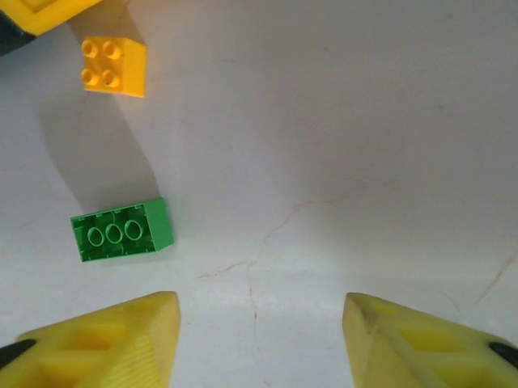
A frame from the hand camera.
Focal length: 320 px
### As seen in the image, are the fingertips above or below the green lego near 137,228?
below

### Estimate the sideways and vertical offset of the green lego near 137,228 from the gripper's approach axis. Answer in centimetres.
7.8 cm to the left, 3.7 cm down

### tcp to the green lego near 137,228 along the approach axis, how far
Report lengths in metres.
0.100 m

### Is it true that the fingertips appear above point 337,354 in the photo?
yes

